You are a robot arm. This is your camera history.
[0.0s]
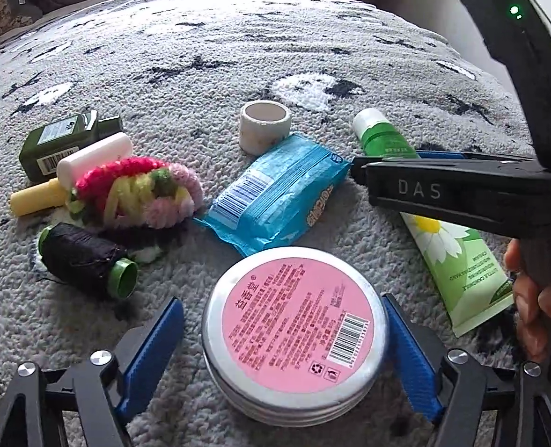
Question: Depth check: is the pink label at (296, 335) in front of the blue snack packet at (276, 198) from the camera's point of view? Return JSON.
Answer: {"estimate": true}

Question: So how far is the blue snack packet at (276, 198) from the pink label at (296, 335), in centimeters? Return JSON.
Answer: {"estimate_cm": 7.2}

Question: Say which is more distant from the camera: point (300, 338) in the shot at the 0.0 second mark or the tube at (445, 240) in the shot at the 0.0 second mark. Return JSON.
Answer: {"estimate": "tube at (445, 240) in the shot at the 0.0 second mark"}

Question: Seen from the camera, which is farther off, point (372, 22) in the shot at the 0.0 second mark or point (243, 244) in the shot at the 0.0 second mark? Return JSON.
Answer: {"estimate": "point (372, 22) in the shot at the 0.0 second mark"}

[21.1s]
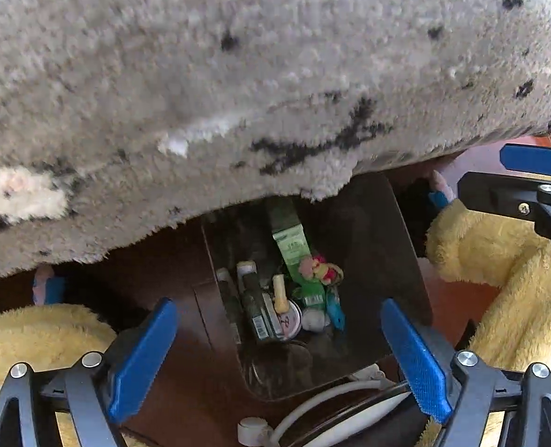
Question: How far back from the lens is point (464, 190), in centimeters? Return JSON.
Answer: {"estimate_cm": 11.7}

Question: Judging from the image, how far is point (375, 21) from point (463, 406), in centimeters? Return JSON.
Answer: {"estimate_cm": 13.3}

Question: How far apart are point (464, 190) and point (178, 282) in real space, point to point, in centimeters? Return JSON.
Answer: {"estimate_cm": 42.5}

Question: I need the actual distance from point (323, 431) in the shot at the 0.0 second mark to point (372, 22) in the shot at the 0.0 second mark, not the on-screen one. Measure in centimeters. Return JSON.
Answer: {"estimate_cm": 68.4}

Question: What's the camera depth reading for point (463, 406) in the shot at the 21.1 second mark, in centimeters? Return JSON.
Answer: {"estimate_cm": 4.9}

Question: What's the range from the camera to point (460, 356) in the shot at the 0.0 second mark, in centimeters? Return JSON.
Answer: {"estimate_cm": 6.6}

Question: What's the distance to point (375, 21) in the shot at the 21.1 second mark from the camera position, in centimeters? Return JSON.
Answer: {"estimate_cm": 9.0}

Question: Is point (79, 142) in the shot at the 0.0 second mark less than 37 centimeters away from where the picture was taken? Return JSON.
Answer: {"estimate": true}

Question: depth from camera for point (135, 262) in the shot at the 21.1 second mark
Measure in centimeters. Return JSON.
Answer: {"estimate_cm": 43.8}

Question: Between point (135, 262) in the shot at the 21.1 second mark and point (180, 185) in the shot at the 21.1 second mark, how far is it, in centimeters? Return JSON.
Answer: {"estimate_cm": 34.4}

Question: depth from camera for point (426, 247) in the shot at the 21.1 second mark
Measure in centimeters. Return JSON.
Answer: {"estimate_cm": 40.0}

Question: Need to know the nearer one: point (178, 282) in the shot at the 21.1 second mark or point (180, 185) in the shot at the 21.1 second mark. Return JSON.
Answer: {"estimate": "point (180, 185) in the shot at the 21.1 second mark"}

